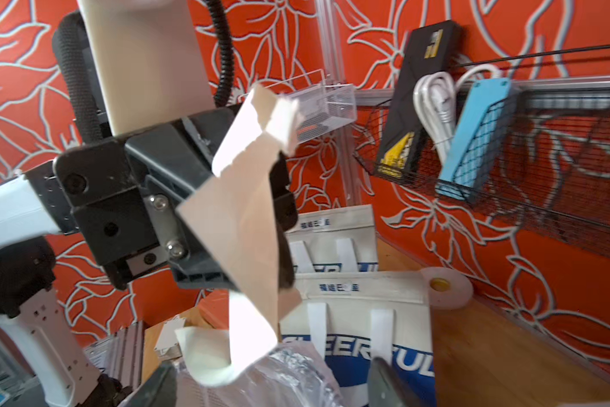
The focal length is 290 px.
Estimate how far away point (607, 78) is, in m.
0.331
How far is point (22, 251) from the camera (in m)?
0.365
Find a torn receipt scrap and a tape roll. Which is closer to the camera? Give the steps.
Torn receipt scrap: pixel (269, 135), depth ≈ 6.9 cm
Tape roll: pixel (447, 283), depth ≈ 64.4 cm
Comparison: 6.9 < 64.4
Closer to the camera: torn receipt scrap
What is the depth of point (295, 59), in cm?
78.7
